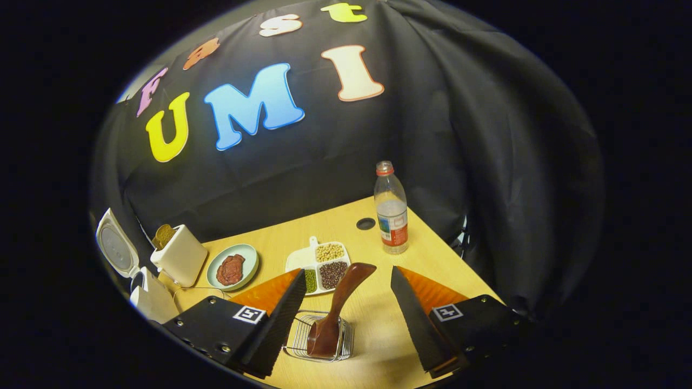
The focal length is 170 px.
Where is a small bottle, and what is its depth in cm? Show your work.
Pixel: (390, 198)
Endpoints: (376, 209), (406, 204)
Apparent size = sqrt((406 - 376)^2 + (209 - 204)^2) = 30 px
Real size: about 5.1 cm
Distance = focal length * real size / apparent size = 170 * 5.1 / 30 = 28.9 cm
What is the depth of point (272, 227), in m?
0.560
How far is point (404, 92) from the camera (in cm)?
48.4
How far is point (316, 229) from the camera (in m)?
0.486
